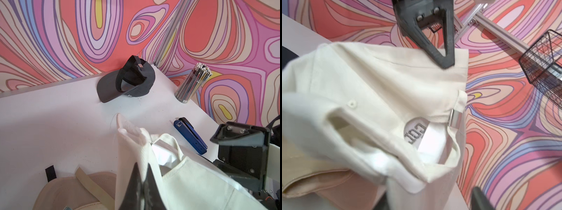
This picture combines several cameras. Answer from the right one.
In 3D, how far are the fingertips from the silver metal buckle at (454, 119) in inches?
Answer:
4.4
